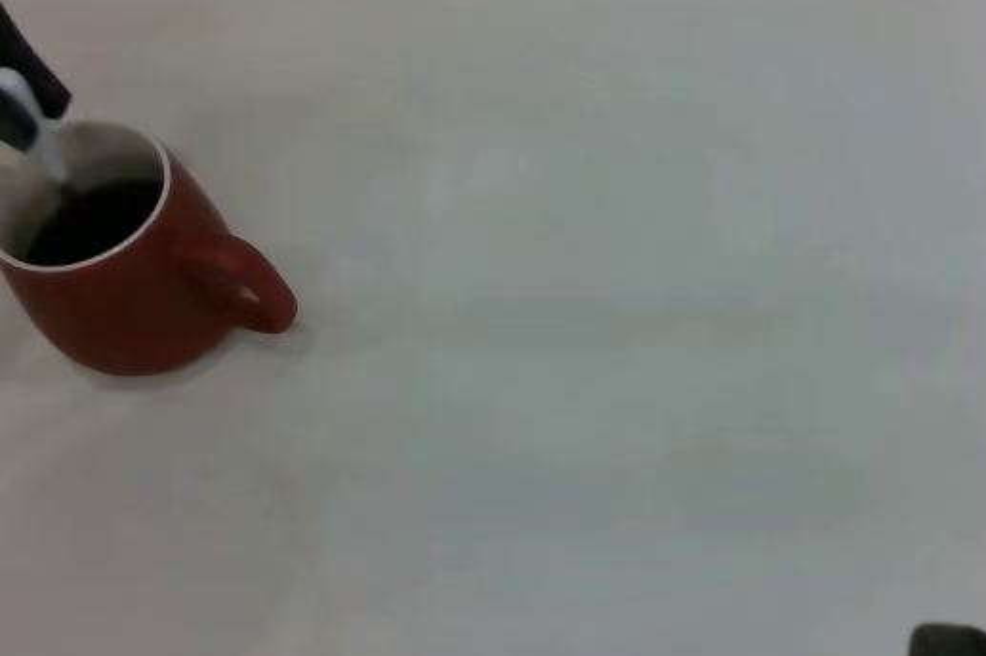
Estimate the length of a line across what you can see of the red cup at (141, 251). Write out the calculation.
Physical span ≈ 10.0 cm
Edge pixels: (47, 337), (204, 195)
Span in the image = √((204 − 47)² + (337 − 195)²) = 212 px
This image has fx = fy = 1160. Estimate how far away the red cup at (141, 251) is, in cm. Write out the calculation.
Distance from the camera = focal length × physical span / span in the image = 1160 × 10.0 / 212 = 54.7 cm
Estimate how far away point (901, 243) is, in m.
0.580
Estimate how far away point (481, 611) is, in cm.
49.0
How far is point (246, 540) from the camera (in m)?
0.509
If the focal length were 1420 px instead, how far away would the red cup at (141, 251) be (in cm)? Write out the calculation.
Distance from the camera = focal length × physical span / span in the image = 1420 × 10.0 / 212 = 67.0 cm
